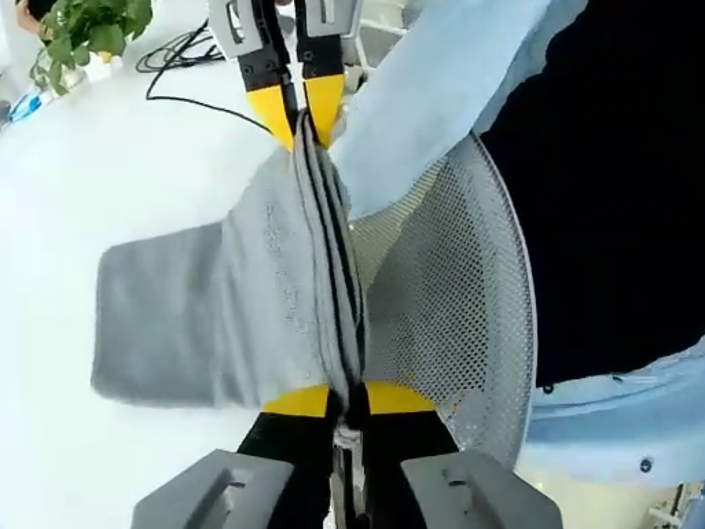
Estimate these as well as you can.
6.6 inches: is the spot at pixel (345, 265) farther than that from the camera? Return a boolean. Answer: false
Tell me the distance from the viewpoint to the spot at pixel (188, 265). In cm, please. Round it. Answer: about 28 centimetres
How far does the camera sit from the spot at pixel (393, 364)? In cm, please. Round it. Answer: about 26 centimetres
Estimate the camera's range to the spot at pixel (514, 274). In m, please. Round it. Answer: about 0.18 metres
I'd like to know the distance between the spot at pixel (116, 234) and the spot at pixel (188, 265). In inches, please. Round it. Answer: about 5 inches
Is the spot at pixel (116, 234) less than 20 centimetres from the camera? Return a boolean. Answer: false
